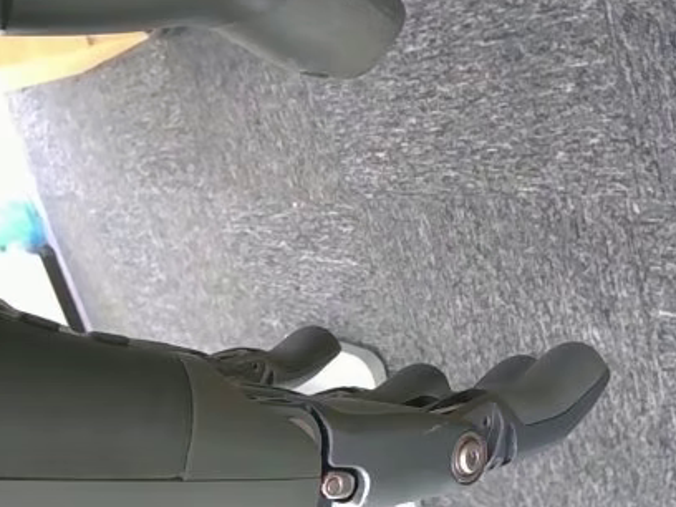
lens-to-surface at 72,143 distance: 2.20 m
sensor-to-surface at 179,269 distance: 1.85 m
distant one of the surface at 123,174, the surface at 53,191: the surface at 53,191
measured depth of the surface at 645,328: 0.72 m
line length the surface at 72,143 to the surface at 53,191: 0.48 m
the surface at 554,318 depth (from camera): 0.83 m
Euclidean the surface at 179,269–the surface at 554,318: 1.21 m
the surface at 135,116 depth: 1.70 m
